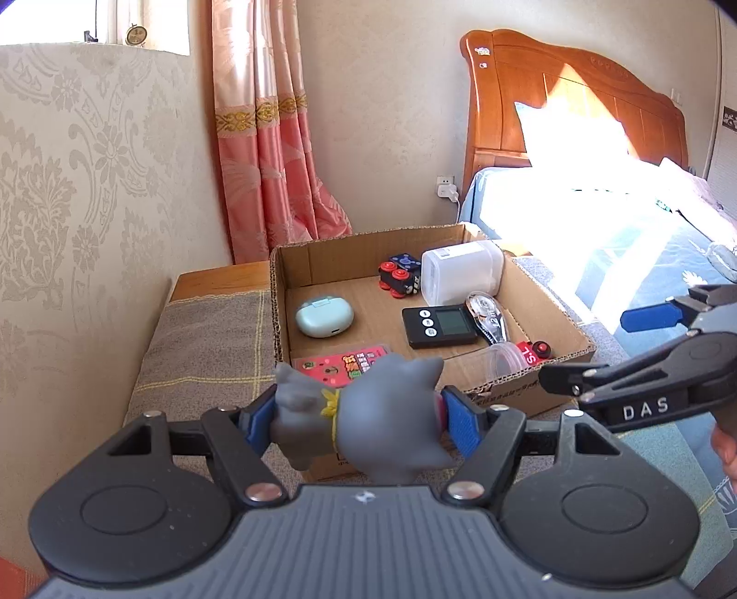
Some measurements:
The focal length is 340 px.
Which is farther away in this picture, point (226,199) or point (377,129)?
point (377,129)
For this image, determine the depth of point (408,84).
about 47.1 inches
Please determine how far apart point (564,84) and point (335,99) are.
about 41.6 inches
